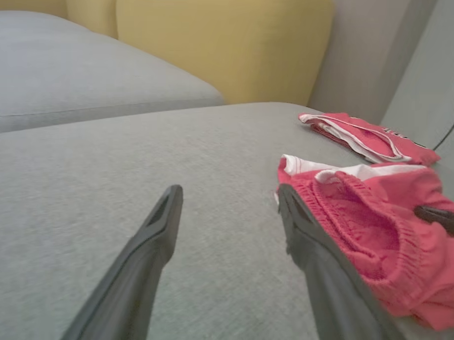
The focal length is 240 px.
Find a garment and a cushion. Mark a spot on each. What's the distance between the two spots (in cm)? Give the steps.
Garment: at (373, 140), depth ~ 35.1 cm
Cushion: at (34, 198), depth ~ 17.6 cm
Gap across the image ~ 36.2 cm
Depth gap = 35.1 - 17.6 = 17.5 cm
Distance = sqrt(gap across the image**2 + depth gap**2) = sqrt(36.2**2 + 17.5**2) = 40.2 cm
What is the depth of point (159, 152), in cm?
25.8
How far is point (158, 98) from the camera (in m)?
0.565
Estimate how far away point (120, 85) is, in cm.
54.7
